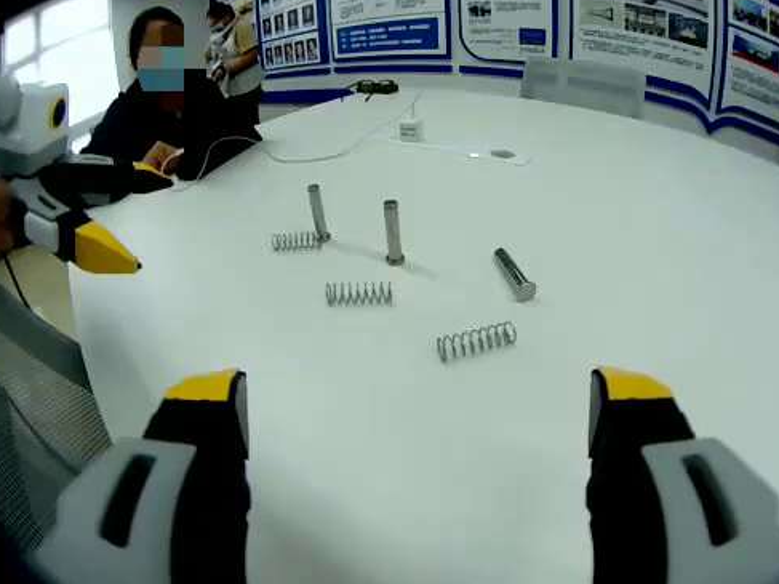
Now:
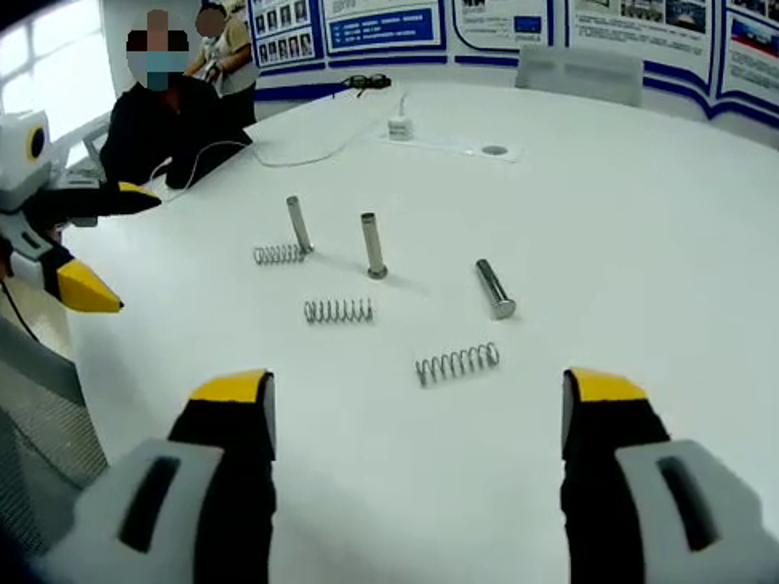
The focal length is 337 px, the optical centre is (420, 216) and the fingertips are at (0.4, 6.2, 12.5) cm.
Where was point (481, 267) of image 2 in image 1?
[499, 255]
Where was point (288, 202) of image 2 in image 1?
[309, 189]
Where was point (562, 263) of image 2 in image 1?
[574, 254]
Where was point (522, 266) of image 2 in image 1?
[536, 255]
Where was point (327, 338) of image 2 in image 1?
[345, 319]
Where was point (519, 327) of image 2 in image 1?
[539, 308]
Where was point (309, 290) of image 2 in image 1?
[328, 274]
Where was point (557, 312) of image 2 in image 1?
[572, 297]
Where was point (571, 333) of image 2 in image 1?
[586, 316]
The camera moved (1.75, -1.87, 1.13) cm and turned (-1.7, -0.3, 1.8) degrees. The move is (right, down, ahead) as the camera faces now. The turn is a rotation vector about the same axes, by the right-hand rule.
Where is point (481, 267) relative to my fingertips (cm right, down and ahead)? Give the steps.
Same point in image 1: (499, 255)
Lens distortion: small
With the camera's turn undone = (499, 255) rotated by (1.7, 0.3, -1.8) degrees = (502, 242)
Disparity in y = 242 - 267 = -25 px
Pixels from centre = 242 - 216 = 26 px
Depth = (focal length * move down - pixels from centre * move ahead) / disparity = (337 * (-1.87) - 26 * 1.13) / (-25) = (-630.19 - 29.38) / (-25) = -659.57 / (-25) = 26.4 cm
Right of the camera = (x - centre x) * depth / focal length = (481 - 420) * 26.4 / 337 = 4.8 cm
Down from the camera = (y - centre y) * depth / focal length = (267 - 216) * 26.4 / 337 = 4.0 cm
From the fingertips = (right, down, depth) - fingertips = (4.8, 4.0, 26.4) - (0.4, 6.2, 12.5) = (4.4, -2.2, 13.9) cm
Would the fingertips close on that exact spot? no
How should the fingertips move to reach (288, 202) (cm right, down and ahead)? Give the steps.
Same point in image 1: (309, 189)
Lens distortion: too large to triangulate
Depth ~ 28.9 cm
Right of the camera ~ -11.9 cm
Down from the camera ~ -1.3 cm
From the fingertips = (right, down, depth) - fingertips = (-11.9, -1.3, 28.9) - (0.4, 6.2, 12.5) = (-12.3, -7.5, 16.4) cm
Would the fingertips close on that exact spot? no
